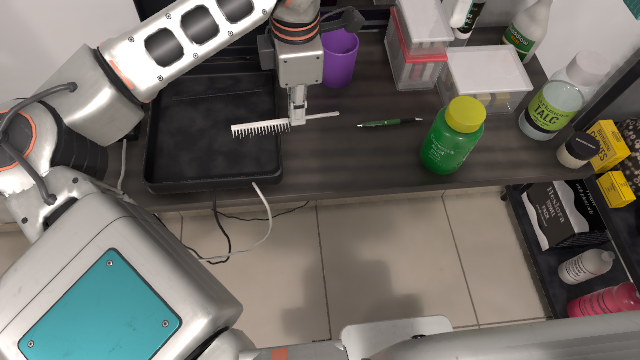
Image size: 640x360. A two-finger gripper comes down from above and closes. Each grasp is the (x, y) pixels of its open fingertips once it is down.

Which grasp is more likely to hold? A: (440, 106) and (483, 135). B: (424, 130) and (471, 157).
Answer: A

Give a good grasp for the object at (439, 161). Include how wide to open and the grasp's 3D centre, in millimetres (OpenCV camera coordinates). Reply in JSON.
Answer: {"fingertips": [[436, 111], [484, 135]], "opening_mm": 90, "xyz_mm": [243, -98, 680]}

